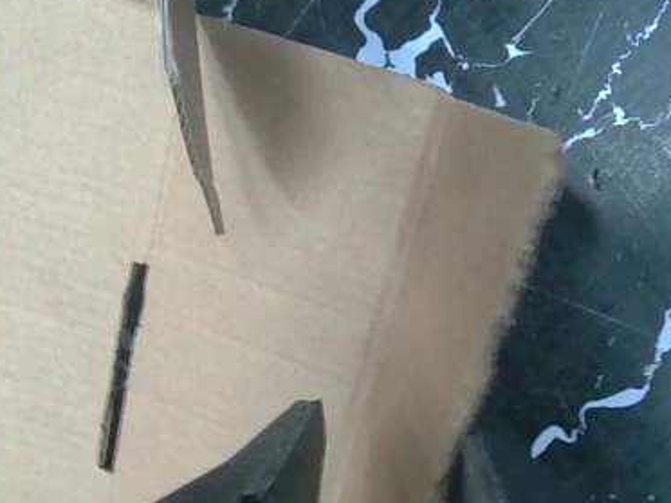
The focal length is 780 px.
How far from the camera would you say the spot at column 374, row 377 is in inches?
=> ~7.3 inches
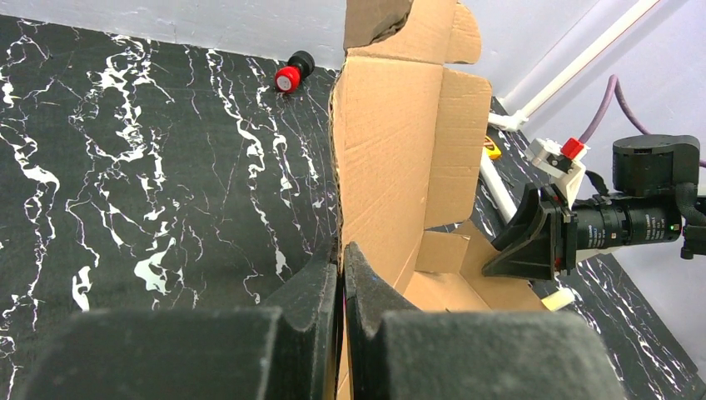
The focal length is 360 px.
How far from the camera would you say the spot at column 444, row 139 is in inches?
=> ~14.9 inches
